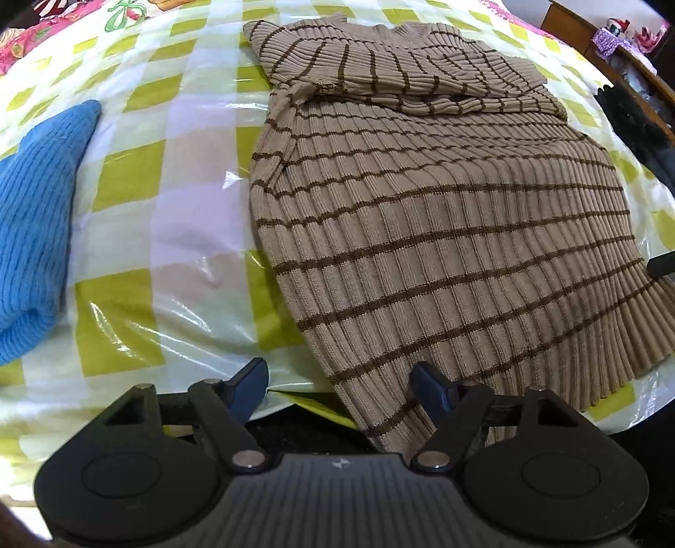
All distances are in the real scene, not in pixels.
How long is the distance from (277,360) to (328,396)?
3.0cm

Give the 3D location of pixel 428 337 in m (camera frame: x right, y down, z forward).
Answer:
(0.045, 0.024, 0.156)

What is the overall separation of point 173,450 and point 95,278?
142 mm

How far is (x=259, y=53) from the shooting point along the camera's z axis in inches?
9.28

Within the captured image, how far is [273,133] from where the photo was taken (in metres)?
0.185

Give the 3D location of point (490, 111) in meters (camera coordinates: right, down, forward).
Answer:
(0.153, -0.184, 0.257)

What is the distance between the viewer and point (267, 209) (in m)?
0.164

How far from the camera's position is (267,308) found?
151 mm

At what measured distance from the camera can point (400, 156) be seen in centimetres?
19.2

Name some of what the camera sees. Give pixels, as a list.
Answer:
- blue knit garment (34, 219)

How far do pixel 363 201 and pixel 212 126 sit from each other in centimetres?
13.4

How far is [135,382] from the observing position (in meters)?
0.134

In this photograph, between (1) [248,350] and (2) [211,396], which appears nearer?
(2) [211,396]

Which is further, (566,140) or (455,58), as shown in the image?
(455,58)

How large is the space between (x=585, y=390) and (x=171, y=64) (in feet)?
1.607

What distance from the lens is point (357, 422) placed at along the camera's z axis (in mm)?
136

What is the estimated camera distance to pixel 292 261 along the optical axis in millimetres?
153

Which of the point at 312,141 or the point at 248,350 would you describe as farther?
the point at 312,141
